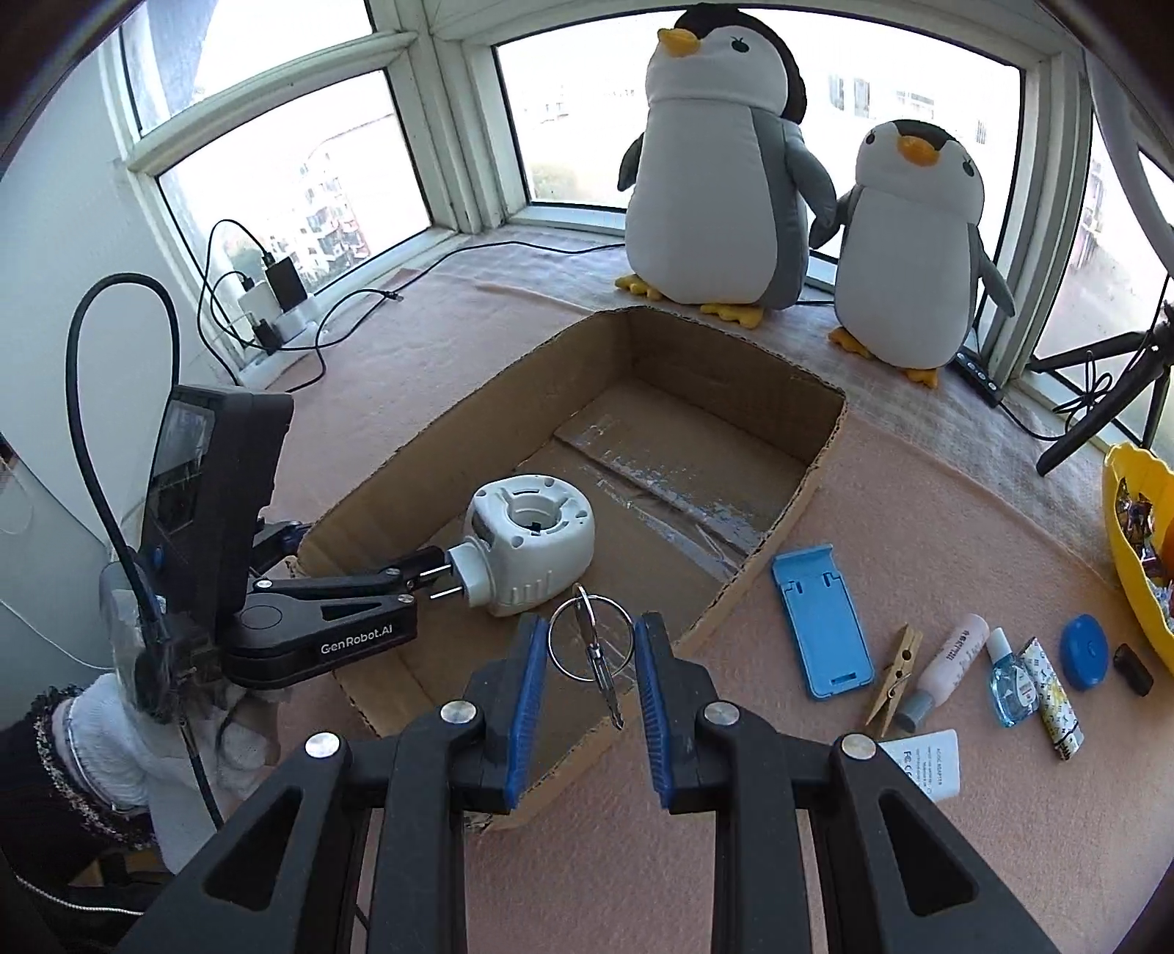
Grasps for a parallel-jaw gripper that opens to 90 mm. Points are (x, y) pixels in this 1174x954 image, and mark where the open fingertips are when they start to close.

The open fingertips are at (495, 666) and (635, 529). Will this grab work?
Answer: No

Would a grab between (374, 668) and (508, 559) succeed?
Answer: No

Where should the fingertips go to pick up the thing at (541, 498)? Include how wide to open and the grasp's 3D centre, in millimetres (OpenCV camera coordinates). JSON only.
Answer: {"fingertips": [[456, 622], [591, 498]], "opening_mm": 90, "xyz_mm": [-30, 23, 213]}

